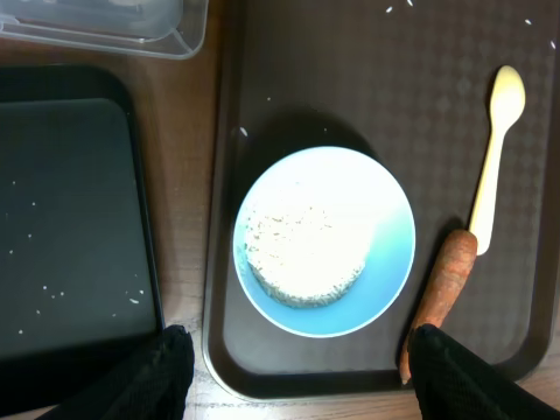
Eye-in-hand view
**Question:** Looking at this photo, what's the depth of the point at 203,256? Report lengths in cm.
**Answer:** About 26.8 cm from the camera.

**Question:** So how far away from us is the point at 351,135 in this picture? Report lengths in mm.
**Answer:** Approximately 286 mm.

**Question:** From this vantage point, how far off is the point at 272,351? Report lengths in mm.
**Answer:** The point at 272,351 sits about 281 mm away.

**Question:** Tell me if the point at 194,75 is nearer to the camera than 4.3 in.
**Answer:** no

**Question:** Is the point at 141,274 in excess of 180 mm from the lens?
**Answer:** yes

